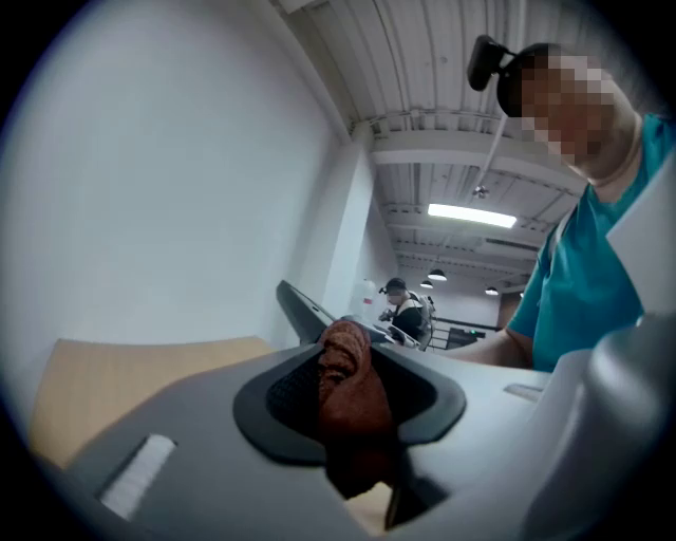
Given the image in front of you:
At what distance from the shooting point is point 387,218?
3051mm

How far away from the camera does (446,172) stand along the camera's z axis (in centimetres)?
162.2

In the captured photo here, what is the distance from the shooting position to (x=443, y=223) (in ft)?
8.561

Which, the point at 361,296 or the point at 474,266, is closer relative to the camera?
the point at 361,296

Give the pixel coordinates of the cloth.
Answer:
[349, 386]

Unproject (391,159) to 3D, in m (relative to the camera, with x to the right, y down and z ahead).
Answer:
(0.519, -1.093, 1.386)

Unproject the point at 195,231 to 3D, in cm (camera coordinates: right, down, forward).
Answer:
(-59.0, -14.5, 51.6)

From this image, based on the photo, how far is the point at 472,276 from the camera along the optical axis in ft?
12.077

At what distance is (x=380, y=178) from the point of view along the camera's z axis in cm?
208.6

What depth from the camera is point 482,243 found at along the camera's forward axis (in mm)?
2538

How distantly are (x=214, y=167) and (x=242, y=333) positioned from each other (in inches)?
33.20

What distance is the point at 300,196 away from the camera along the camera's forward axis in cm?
101.2

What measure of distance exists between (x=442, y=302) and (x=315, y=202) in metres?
4.307

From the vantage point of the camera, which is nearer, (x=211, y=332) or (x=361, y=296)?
(x=211, y=332)

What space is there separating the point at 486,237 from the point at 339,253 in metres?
2.965

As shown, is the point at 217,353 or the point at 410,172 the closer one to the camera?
the point at 217,353

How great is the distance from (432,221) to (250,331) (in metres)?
3.184

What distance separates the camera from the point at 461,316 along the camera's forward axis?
361.2 cm
